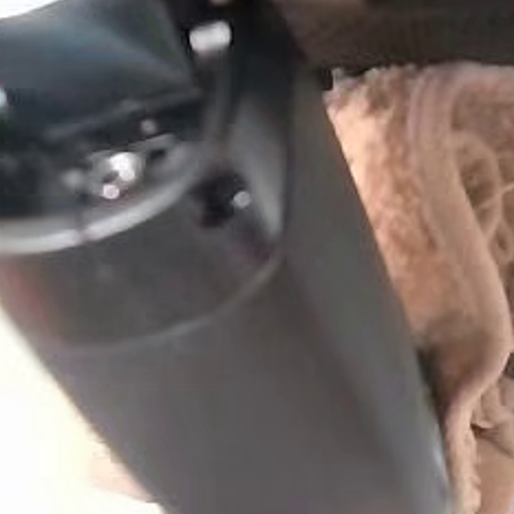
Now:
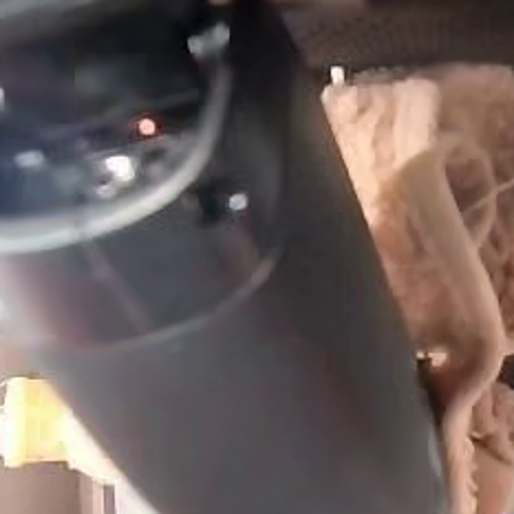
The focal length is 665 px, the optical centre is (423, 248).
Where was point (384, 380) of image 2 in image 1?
on the gripper
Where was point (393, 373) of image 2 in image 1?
on the gripper
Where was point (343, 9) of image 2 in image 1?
on the gripper
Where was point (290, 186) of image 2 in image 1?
on the gripper
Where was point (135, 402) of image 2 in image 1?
on the gripper
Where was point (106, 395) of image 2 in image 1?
on the gripper
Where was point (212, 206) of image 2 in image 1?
on the gripper
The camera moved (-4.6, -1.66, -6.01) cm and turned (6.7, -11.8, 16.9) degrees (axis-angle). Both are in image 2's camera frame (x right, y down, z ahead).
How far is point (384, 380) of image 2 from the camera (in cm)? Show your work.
Match in image 1: it moves with the camera, so can't triangulate
Estimated depth ~ 8.0 cm
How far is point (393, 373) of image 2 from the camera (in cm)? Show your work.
Match in image 1: it moves with the camera, so can't triangulate
Estimated depth ~ 8.2 cm
